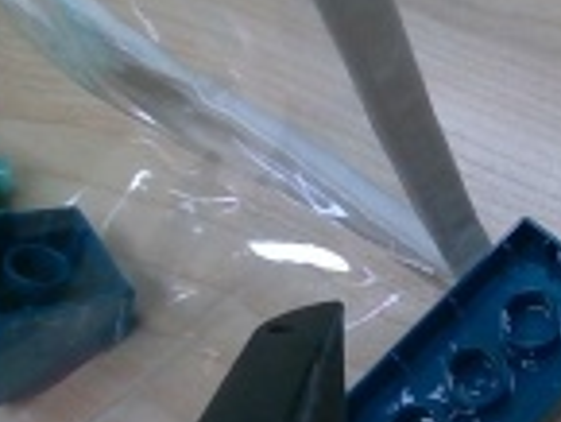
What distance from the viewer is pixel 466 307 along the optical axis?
167 millimetres

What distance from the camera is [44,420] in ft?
0.657

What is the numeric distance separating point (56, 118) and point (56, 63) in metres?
0.020

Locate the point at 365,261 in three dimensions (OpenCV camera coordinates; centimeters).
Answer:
(2.0, 1.1, 19.2)

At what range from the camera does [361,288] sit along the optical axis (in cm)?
18.8

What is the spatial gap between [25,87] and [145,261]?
2.98 inches

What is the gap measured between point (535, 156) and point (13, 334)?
0.391 ft

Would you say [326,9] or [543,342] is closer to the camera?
[326,9]

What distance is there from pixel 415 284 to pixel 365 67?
0.070m

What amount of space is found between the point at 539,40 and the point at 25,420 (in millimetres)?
152

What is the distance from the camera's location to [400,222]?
19.0 cm

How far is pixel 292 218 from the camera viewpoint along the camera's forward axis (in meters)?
0.205

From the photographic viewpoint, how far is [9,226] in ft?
0.663

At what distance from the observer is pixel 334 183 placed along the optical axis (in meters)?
0.202

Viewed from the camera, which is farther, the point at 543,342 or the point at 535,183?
the point at 535,183

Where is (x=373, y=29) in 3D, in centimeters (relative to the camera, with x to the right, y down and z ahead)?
(1.4, -2.5, 12.2)

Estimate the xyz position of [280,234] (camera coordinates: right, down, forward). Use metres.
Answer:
(0.001, 0.006, 0.204)

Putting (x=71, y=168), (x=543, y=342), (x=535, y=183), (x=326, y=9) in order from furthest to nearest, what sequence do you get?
(x=71, y=168) > (x=535, y=183) > (x=543, y=342) > (x=326, y=9)

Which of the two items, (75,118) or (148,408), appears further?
(75,118)

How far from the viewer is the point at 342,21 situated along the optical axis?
0.119 meters

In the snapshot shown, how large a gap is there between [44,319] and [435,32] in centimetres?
11.7

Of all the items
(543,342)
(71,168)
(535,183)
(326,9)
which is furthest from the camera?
(71,168)

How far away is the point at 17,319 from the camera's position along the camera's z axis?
18.3 centimetres
